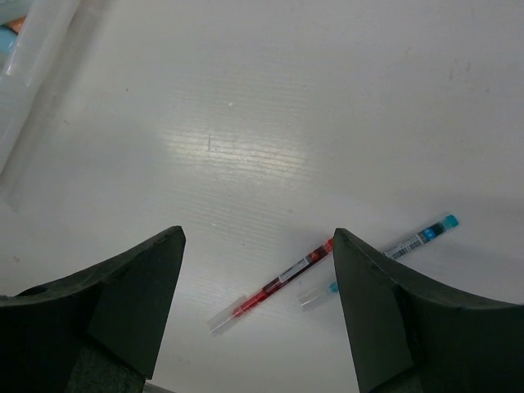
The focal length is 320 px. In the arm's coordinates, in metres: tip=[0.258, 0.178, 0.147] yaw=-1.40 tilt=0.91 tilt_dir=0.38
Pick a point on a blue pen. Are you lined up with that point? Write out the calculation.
Blue pen: at (326, 290)
Going straight down, the gripper lands at: (301, 218)
Error right in the image ≈ 0.022 m
Error up in the image ≈ -0.061 m
Image right, in the arm's axes = (cos(yaw), sin(yaw)) = (cos(-1.40), sin(-1.40)) = (0.170, -0.985)
Image up, in the arm's axes = (-sin(yaw), cos(yaw)) = (0.985, 0.170)
Move = error right × image right + error up × image up = 0.022 × (0.170, -0.985) + (-0.061) × (0.985, 0.170) = (-0.056, -0.032) m
New position = tip + move = (0.258, 0.178) + (-0.056, -0.032) = (0.202, 0.146) m
Distance to move = √((-0.056)² + (-0.032)²) = 0.064 m
Lined up (within 0.02 m)? 0.064 ≥ 0.02, so no
